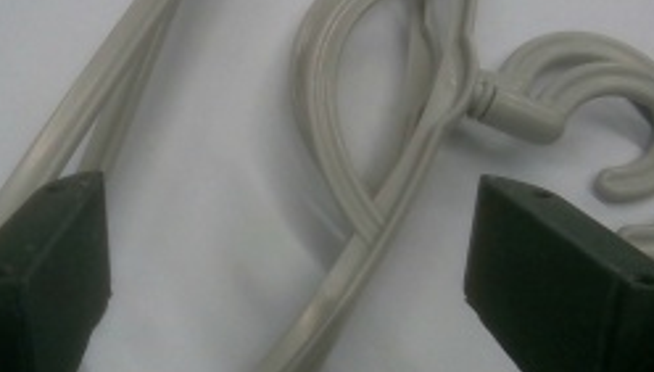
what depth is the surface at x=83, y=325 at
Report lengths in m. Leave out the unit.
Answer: 0.081
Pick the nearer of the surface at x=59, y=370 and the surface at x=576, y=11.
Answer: surface at x=59, y=370
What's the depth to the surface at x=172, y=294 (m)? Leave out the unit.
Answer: 0.168
